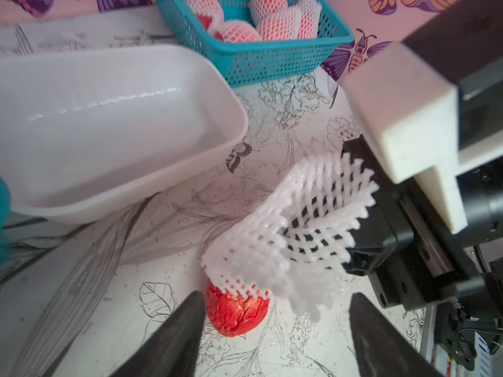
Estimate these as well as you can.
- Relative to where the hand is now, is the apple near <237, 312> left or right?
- Left
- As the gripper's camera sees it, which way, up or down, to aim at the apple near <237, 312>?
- Down
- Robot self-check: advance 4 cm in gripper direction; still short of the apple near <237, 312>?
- Yes
